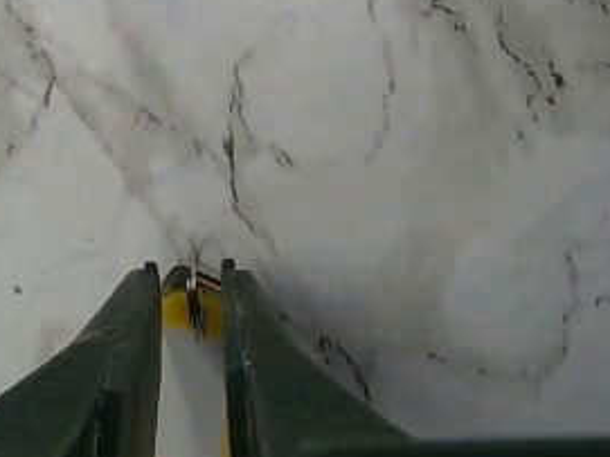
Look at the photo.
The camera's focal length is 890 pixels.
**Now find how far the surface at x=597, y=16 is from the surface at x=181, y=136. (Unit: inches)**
2.8in.

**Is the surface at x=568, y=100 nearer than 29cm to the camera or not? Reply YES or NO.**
YES.

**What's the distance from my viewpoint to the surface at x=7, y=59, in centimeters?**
16.3cm.

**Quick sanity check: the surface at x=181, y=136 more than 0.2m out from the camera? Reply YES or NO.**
NO.

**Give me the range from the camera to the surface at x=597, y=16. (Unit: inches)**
4.9in.

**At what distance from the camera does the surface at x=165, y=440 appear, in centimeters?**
17.2cm.

